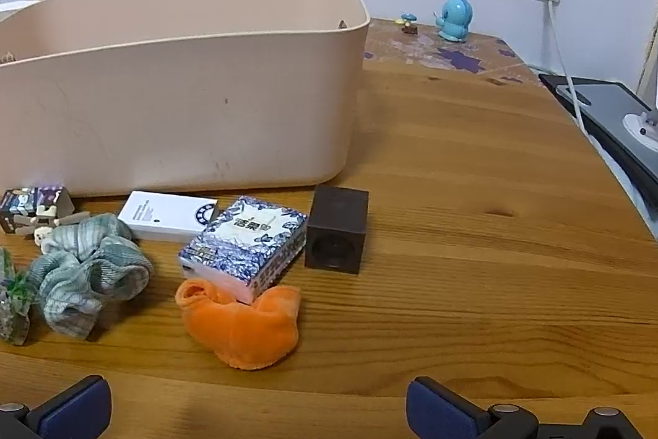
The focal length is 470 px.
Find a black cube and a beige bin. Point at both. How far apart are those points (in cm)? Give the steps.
Black cube: pixel (337, 239), depth ≈ 24.2 cm
Beige bin: pixel (169, 99), depth ≈ 24.0 cm
Gap across the image ≈ 12.0 cm
Depth gap = 24.2 - 24.0 = 0.2 cm
Total distance = sqrt(gap across the image^2 + depth gap^2) = sqrt(12.0^2 + 0.2^2) = 12.0 cm
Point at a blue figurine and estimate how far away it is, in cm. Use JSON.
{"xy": [454, 18], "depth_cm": 52.3}
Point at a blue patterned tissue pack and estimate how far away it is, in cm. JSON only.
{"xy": [244, 247], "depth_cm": 23.9}
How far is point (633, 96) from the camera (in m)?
0.548
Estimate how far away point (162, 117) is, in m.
0.250
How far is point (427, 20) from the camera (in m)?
0.597
